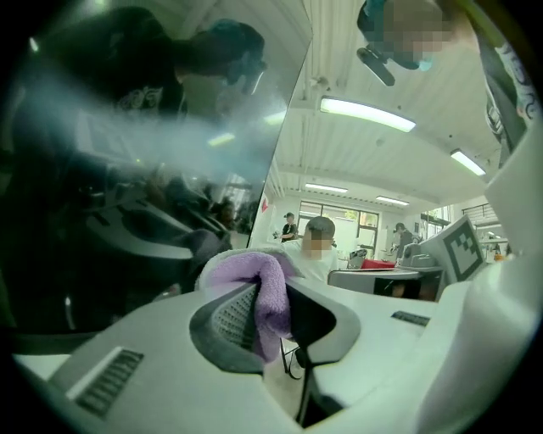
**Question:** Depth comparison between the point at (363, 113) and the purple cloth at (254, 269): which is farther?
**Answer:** point at (363, 113)

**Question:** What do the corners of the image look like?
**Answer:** Dark and rounded off

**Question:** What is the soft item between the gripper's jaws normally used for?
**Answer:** It looks like a towel or cloth, which is normally used for wiping or drying things.

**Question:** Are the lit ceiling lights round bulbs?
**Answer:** No, the lit ceiling lights are long and rectangular.

